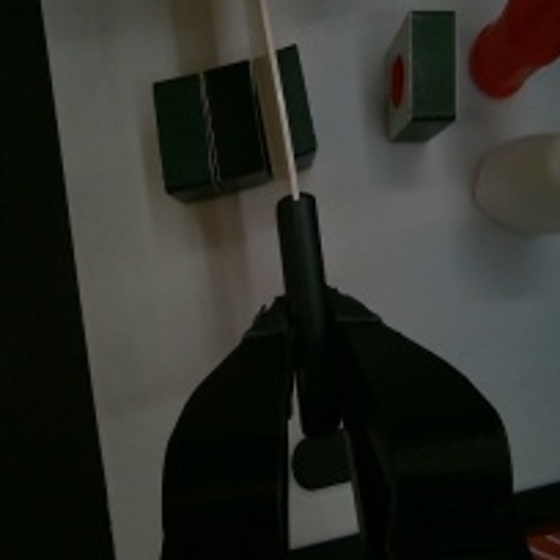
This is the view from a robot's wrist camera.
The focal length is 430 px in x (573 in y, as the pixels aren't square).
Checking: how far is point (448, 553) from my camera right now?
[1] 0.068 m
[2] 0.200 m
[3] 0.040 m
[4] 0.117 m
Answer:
1
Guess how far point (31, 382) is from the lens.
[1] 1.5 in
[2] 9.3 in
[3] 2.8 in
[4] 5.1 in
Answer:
2
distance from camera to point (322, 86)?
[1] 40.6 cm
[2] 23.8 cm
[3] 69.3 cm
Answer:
2
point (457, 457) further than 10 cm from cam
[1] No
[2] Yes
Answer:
1
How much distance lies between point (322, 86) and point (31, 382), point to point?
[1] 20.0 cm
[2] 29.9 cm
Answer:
1
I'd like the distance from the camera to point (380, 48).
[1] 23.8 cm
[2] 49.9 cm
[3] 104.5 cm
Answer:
1
